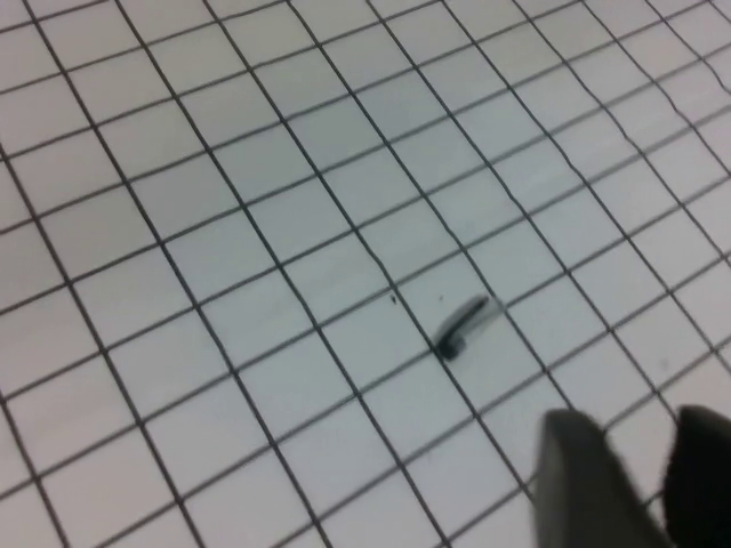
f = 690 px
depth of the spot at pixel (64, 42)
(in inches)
17.2
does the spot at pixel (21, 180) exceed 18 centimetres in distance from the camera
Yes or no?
Yes.
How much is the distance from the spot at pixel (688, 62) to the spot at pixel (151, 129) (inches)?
16.4
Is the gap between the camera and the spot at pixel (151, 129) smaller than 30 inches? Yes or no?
Yes.
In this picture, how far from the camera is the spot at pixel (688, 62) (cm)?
55.2
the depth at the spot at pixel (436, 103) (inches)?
19.2
